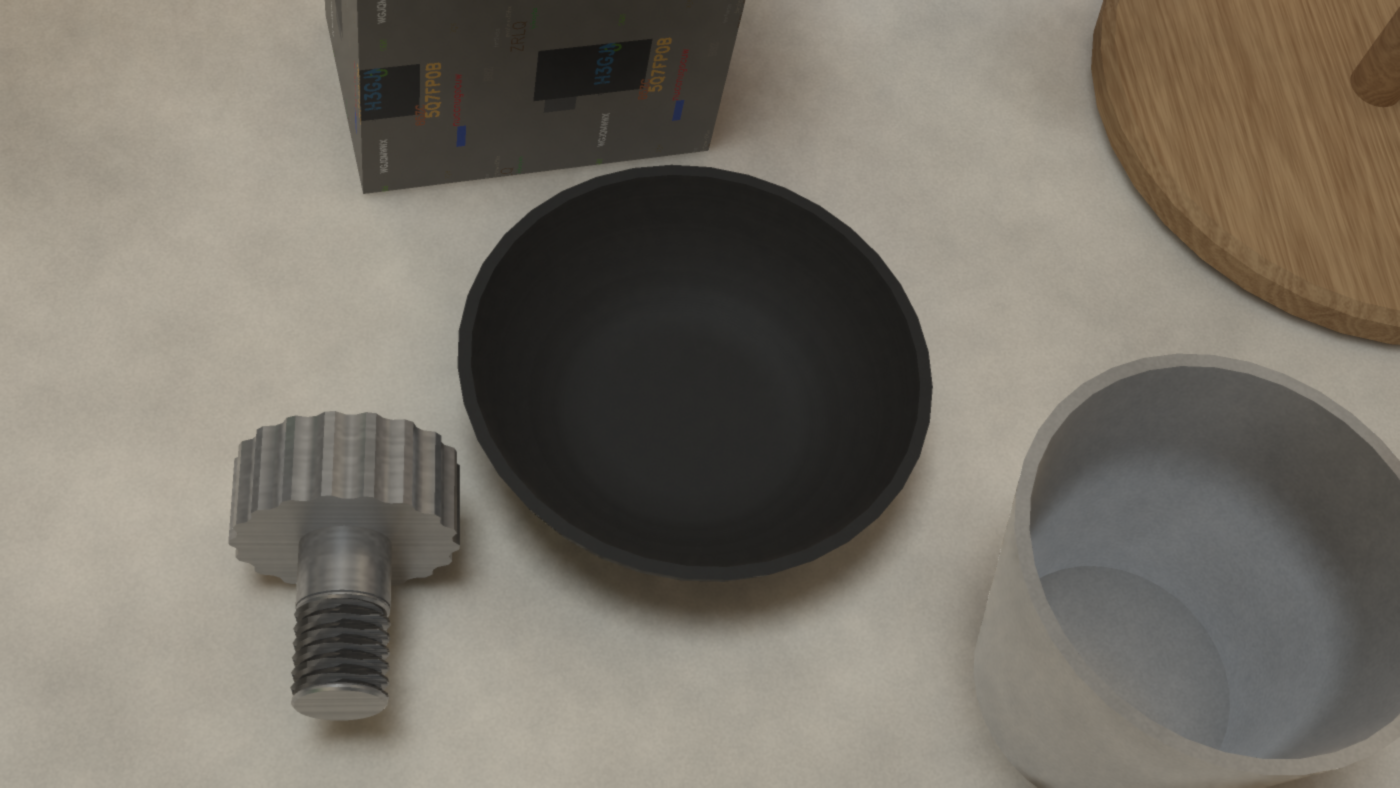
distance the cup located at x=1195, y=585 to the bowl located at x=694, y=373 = 12.9 cm
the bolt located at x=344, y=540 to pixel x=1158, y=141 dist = 24.7 cm
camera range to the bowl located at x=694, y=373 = 43.1 cm
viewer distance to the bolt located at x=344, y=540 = 36.4 cm
